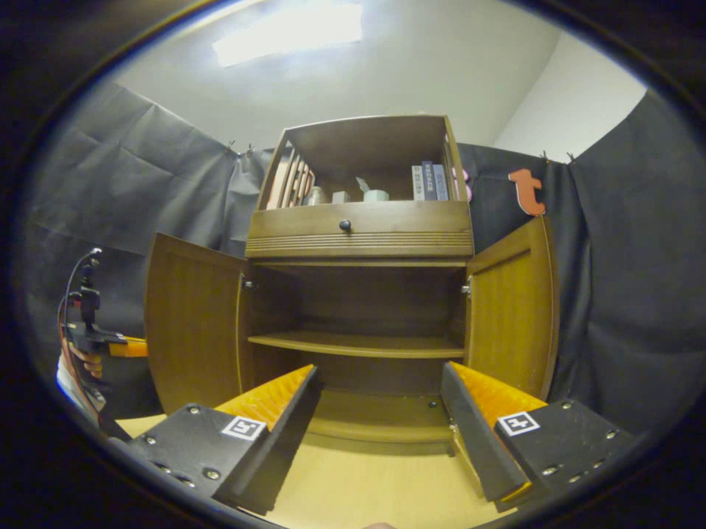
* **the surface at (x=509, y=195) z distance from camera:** 33.9 inches.
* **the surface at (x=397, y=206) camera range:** 20.8 inches.
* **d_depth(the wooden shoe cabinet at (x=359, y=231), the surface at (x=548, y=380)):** 14.7 inches.
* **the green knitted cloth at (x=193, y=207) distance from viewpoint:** Not in the image.
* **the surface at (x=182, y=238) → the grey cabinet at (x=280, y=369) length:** Can't see any grey cabinet.
